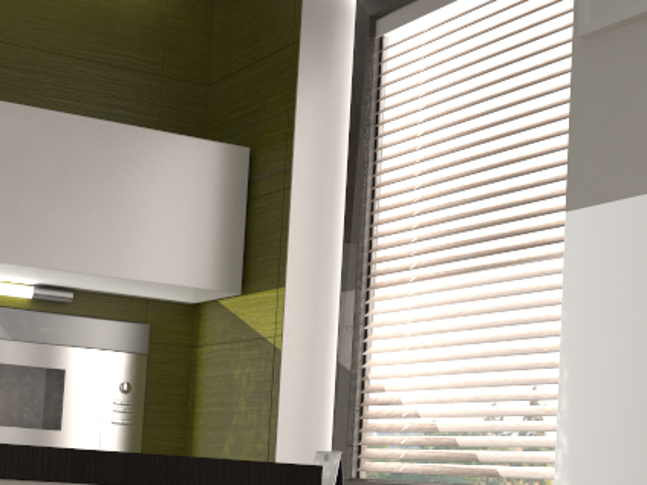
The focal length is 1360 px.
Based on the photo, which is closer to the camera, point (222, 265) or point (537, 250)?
point (222, 265)

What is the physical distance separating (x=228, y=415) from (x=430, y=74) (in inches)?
346

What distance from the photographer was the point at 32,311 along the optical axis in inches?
153

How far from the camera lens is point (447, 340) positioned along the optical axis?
3401 millimetres

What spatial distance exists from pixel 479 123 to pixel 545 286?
923cm

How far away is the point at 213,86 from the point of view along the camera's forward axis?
4291mm

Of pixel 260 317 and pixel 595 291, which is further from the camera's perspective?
pixel 260 317

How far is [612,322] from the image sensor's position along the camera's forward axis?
2.46m

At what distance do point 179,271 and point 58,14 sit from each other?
35.2 inches

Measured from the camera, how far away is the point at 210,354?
4.06 meters

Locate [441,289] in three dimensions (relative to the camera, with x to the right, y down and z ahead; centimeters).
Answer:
(29, 12, 343)

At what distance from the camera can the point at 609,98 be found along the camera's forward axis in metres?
2.56

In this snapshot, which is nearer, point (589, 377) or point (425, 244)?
point (589, 377)

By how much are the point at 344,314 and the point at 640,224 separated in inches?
55.4

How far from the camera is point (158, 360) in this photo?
13.5 feet

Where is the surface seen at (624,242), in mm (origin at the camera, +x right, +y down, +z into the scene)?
(534, 3, 2468)

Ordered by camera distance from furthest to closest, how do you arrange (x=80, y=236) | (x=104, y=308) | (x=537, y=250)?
(x=537, y=250), (x=104, y=308), (x=80, y=236)

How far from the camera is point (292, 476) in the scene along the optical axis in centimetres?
222

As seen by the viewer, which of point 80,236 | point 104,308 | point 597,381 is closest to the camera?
point 597,381

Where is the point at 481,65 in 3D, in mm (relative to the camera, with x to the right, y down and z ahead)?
(1382, -1556, 12317)

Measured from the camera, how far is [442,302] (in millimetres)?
3423

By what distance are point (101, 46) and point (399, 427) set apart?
1.52 m

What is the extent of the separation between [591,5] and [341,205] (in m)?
1.36
